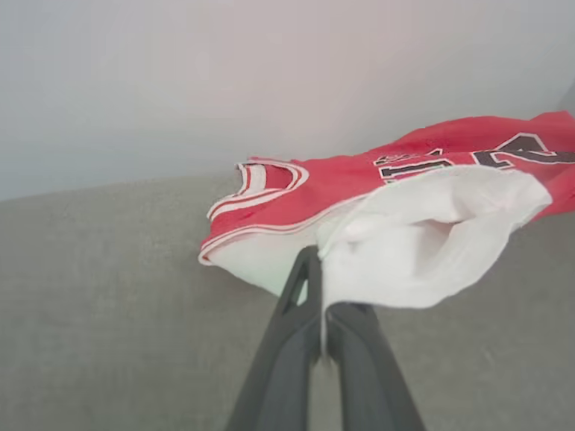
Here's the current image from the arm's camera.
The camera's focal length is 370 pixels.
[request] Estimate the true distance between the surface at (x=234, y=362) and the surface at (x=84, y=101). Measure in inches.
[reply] ~14.9 inches
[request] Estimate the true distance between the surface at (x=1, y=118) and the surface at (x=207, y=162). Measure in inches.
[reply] ~9.5 inches
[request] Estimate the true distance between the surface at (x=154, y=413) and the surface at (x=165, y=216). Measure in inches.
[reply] ~5.8 inches
